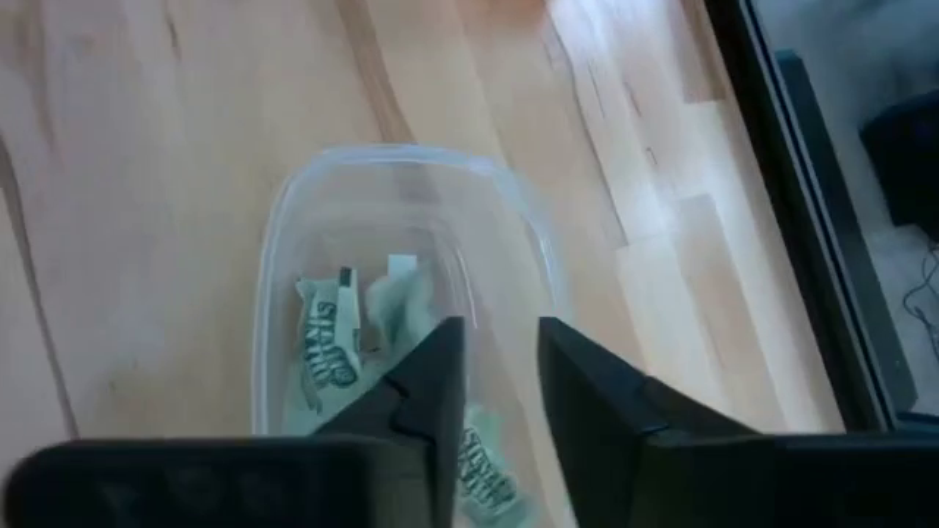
- Depth to the green packet at pixel (x=493, y=503), please. Measure in inches. No need to be exact.
= 6
- Horizontal and vertical move so the jaws point at the green packet at pixel (x=493, y=503), in inches? No need to be exact. Use signs: + is right and down.
= (+0, +3)
